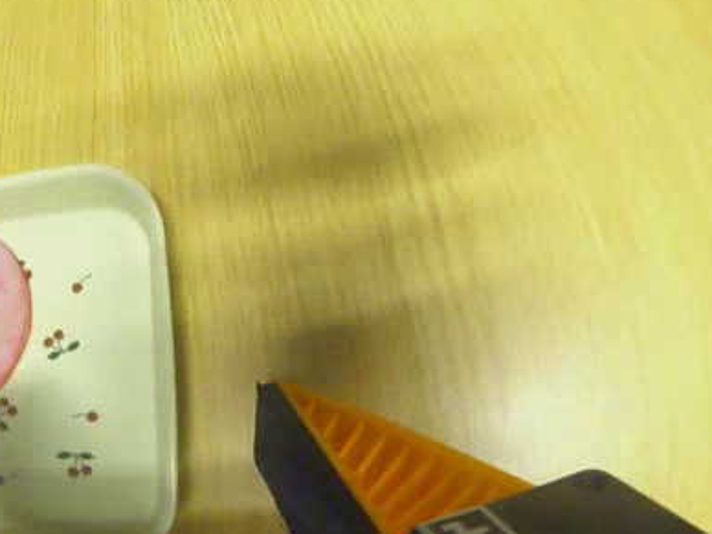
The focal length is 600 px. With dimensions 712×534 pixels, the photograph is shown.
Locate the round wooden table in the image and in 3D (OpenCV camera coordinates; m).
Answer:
[422,79], at (0.028, -0.075, 0.211)

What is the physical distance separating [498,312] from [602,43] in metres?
0.126

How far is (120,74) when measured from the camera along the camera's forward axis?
21.9cm

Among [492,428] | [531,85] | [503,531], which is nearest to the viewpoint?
[503,531]

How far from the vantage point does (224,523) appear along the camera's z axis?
0.557 feet

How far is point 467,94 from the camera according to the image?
208 mm

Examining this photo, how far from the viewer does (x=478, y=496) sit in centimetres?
10.6

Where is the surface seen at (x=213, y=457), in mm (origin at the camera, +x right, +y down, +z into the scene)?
(-38, 69, 176)

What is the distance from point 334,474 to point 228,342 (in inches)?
3.30

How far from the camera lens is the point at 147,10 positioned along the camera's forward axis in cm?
22.9

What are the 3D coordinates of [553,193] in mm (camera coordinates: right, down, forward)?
(69, -24, 197)

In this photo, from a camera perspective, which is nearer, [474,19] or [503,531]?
[503,531]

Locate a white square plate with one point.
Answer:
(111, 300)

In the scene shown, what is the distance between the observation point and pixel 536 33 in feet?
0.704

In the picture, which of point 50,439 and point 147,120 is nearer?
point 50,439

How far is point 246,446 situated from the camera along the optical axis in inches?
6.97

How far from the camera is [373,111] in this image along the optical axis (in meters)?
0.208

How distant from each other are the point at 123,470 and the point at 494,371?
0.389 ft

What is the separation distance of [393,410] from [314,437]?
0.055 m
